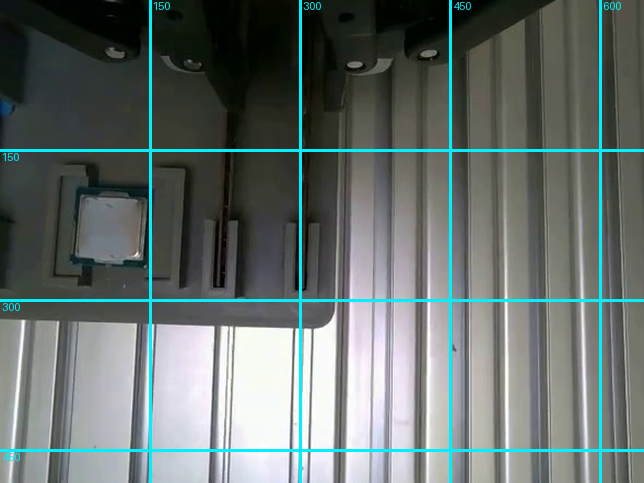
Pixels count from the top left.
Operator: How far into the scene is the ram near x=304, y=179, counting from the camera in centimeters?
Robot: Roughly 21.0 cm.
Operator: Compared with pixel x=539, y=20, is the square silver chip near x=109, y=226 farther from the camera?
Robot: No.
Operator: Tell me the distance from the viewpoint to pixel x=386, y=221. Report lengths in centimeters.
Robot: Looks like 21.9 cm.
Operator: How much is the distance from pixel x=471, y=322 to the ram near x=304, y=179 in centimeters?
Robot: Around 11.0 cm, point to point.
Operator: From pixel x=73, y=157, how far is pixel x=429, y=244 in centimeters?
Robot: I get 18.3 cm.
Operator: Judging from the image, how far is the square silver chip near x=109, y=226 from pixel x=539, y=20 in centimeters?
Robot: My estimate is 24.3 cm.
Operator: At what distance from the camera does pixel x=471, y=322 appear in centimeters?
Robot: Depth: 21.8 cm.
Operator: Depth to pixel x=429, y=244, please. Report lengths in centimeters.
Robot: I'd say 21.9 cm.
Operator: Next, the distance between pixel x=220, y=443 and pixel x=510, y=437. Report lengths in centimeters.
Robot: It's about 14.3 cm.
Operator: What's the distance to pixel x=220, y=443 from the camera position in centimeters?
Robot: It's about 21.3 cm away.
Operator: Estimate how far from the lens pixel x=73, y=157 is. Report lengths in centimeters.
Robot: Maybe 21.0 cm.
